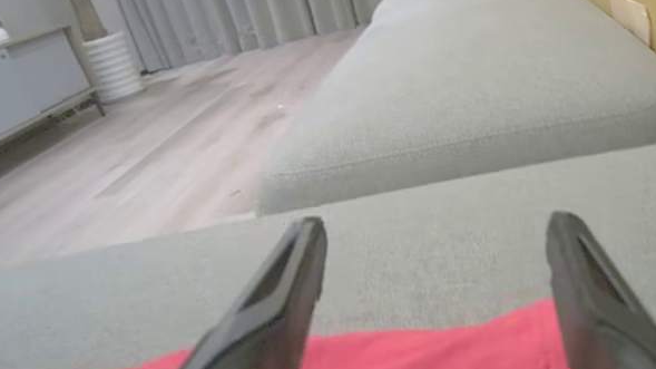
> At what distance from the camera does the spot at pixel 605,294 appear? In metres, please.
0.08 m
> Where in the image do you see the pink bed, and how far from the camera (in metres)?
Not in the image
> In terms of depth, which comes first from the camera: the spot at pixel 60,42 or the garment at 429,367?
The garment at 429,367
